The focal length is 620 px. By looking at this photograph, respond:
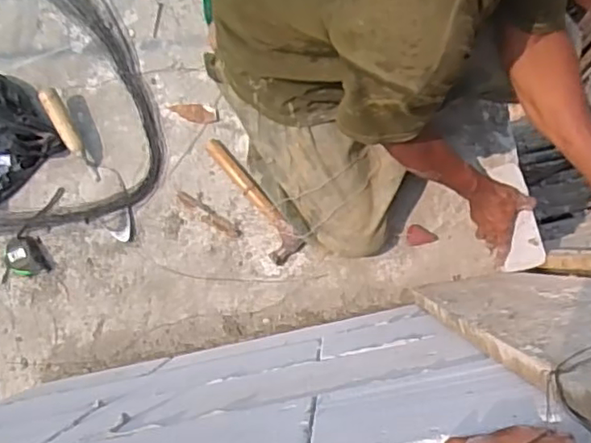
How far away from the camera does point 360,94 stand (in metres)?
0.77

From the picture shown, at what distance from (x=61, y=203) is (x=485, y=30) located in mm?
840

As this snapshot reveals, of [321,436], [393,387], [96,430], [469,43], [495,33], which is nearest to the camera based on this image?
[321,436]

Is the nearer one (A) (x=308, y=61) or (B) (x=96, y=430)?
(B) (x=96, y=430)

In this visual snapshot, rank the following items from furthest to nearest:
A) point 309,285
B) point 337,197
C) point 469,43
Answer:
point 309,285 → point 337,197 → point 469,43

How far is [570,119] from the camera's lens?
2.832ft

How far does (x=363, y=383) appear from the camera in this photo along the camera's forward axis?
1.933ft

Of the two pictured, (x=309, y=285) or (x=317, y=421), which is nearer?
(x=317, y=421)

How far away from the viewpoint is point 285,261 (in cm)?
122.1

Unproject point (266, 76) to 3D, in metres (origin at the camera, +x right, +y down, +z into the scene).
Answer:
(-0.044, -0.211, 0.954)

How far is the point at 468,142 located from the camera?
1230 mm

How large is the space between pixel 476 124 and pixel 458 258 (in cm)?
26.0

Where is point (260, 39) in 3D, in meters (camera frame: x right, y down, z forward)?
(-0.049, -0.250, 0.896)

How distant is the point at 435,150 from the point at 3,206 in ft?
2.78

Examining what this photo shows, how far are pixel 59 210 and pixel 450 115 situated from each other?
2.591 feet

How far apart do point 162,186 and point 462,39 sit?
73.0 cm

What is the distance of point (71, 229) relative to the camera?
49.07 inches

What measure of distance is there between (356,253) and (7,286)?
0.70 m

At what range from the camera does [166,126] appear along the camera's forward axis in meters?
1.25

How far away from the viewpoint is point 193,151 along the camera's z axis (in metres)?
1.25

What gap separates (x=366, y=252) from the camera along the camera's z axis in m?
1.14

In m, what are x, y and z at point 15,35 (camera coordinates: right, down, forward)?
(-0.561, -0.368, 1.282)

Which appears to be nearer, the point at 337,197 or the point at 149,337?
the point at 337,197
